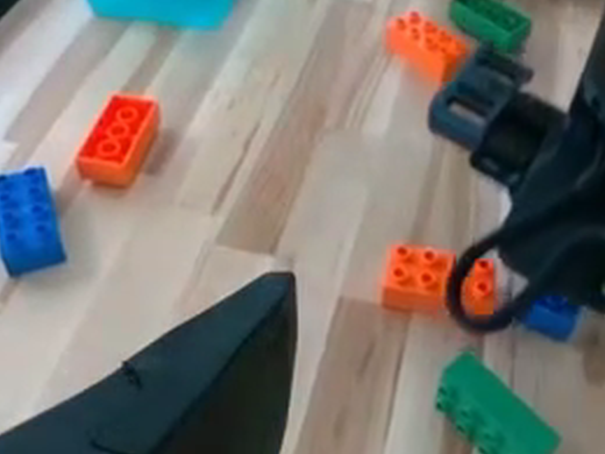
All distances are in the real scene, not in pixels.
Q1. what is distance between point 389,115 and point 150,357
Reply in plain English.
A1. The distance is about 47.6 cm.

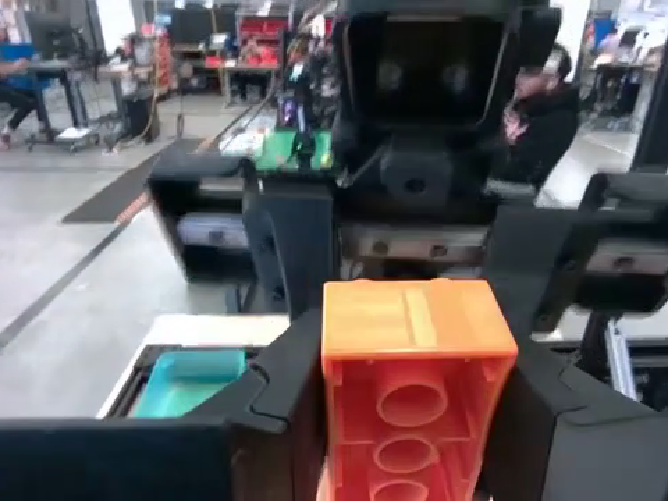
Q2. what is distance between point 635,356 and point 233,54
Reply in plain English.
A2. The distance is about 582.4 cm.

